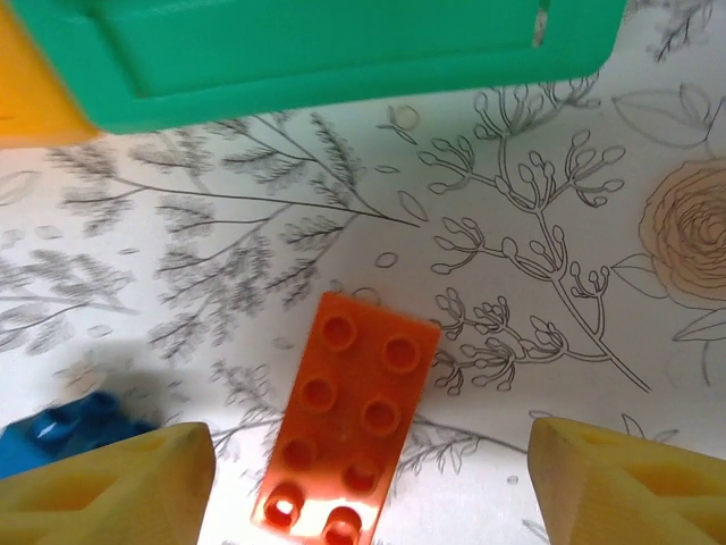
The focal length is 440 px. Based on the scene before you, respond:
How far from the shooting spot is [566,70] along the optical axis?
0.10m

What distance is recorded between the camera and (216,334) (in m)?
0.14

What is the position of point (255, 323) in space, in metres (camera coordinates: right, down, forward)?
(-0.033, 0.015, 0.134)

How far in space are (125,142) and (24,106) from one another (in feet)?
0.12

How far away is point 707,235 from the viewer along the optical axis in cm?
11.7

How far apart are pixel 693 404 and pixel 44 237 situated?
0.20 m

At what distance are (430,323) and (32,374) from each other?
0.430 ft

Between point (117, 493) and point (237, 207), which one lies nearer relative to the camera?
point (117, 493)

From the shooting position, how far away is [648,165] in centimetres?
11.9

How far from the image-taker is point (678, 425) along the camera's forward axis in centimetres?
11.8

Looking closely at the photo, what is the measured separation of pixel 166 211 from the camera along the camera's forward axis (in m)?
0.14

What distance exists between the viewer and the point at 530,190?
4.87 inches

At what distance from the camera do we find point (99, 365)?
0.14 metres

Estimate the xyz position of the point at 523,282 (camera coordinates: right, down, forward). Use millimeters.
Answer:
(44, 3, 124)

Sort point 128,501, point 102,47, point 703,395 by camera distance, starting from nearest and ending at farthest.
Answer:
1. point 128,501
2. point 102,47
3. point 703,395

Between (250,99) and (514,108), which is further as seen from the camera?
(514,108)

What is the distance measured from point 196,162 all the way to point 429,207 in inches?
2.88
